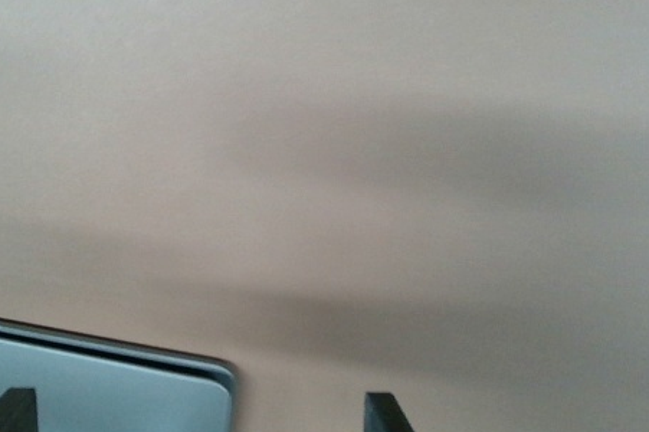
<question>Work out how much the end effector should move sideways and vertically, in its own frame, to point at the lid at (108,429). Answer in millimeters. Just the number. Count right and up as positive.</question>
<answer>[-59, -75]</answer>
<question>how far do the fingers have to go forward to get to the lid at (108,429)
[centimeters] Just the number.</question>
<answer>12.1</answer>
